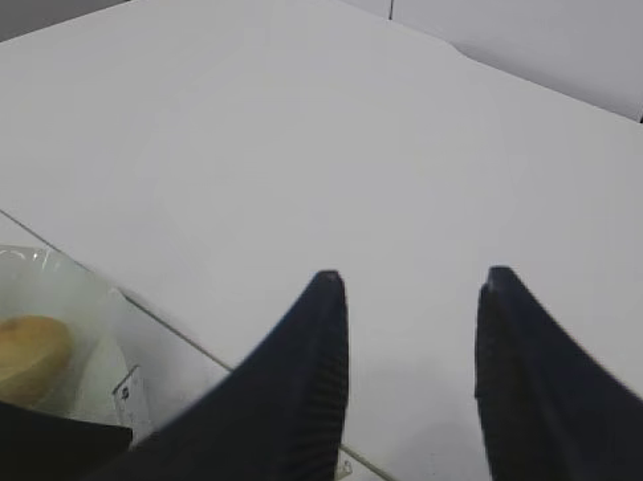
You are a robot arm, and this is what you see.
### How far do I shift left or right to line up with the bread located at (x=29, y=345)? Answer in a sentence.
Lining my fingers up with the bread located at (x=29, y=345) takes a sideways move of 9.0 in to the left.

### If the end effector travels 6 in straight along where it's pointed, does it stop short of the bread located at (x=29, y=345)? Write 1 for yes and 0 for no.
1

